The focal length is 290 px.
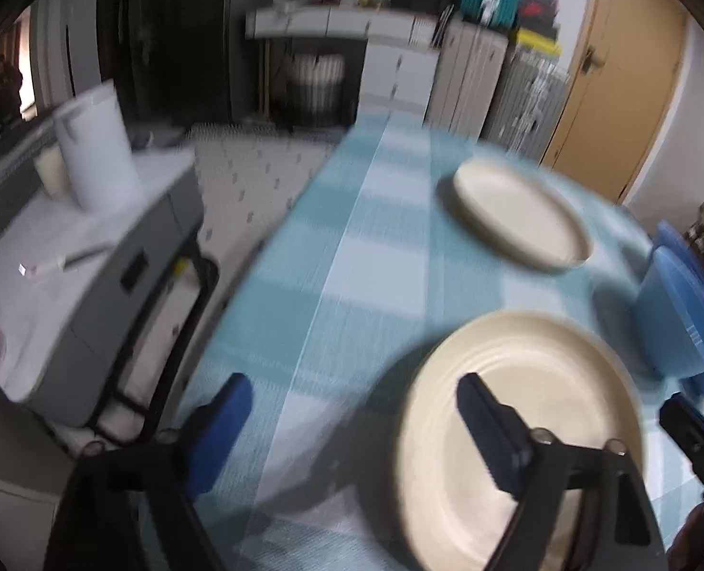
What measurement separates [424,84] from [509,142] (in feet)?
1.725

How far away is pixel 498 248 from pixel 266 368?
247mm

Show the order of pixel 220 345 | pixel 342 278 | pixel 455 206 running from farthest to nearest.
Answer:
1. pixel 455 206
2. pixel 342 278
3. pixel 220 345

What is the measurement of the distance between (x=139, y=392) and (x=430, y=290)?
0.687m

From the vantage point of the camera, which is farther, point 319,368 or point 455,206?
point 455,206

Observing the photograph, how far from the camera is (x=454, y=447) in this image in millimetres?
144

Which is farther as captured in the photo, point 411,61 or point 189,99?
point 189,99

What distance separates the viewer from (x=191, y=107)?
139.9 cm

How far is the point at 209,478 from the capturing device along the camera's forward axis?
66 mm

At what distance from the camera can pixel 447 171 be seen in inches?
14.60

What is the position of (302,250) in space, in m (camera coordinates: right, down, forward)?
(-0.041, -0.029, 0.240)

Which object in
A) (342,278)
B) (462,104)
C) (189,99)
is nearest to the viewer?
(342,278)

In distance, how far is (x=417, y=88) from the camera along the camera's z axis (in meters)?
1.183

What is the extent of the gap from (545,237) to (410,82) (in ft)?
4.186

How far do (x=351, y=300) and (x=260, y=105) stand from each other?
1.847 metres

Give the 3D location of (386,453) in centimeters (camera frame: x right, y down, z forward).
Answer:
(2.0, 9.6, 14.7)

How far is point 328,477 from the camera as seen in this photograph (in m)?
0.135

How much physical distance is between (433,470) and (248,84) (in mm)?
1963

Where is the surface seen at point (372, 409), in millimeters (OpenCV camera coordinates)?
(12, 74, 164)

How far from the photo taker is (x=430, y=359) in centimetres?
15.3

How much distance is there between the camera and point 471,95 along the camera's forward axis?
1.126 m

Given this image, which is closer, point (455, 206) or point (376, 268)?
point (376, 268)

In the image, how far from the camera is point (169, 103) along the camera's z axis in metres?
1.400
